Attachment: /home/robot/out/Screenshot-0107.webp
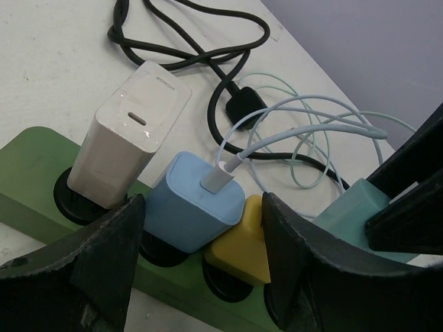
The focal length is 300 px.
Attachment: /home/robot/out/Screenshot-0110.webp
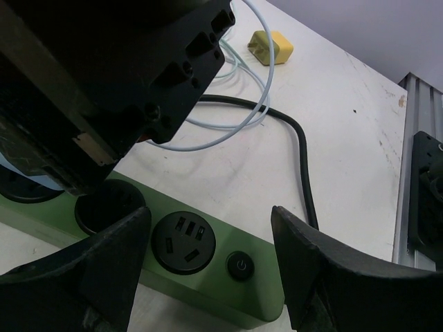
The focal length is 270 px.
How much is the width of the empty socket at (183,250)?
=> About 35 mm
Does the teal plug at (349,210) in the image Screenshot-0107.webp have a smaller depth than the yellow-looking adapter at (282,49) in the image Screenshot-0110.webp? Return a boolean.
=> True
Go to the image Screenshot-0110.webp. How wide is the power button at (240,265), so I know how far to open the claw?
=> About 16 mm
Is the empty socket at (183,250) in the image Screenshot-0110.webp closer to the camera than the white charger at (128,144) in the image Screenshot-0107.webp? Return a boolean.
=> False
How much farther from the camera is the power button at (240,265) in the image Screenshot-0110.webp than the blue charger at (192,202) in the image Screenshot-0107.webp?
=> 21 mm
